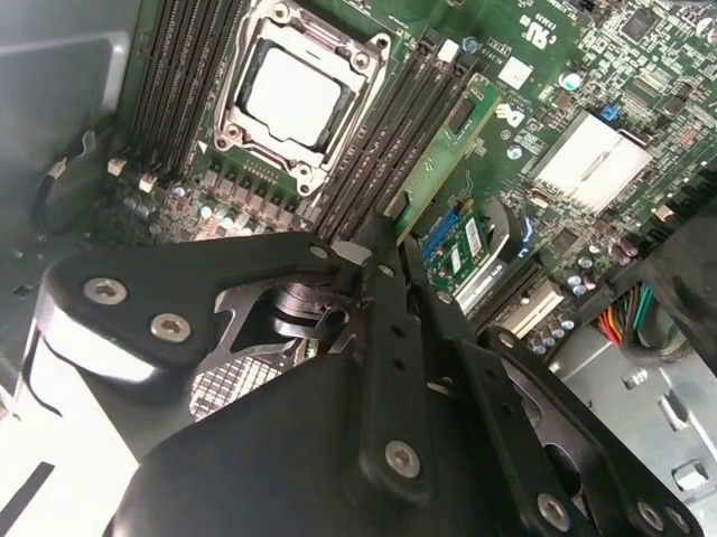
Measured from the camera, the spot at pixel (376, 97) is 239mm away.
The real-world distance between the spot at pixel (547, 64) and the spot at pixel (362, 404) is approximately 217mm.
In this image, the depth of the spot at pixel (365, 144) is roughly 253mm.
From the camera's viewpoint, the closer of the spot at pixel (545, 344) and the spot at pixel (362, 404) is the spot at pixel (362, 404).
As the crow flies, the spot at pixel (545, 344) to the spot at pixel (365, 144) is 184mm.
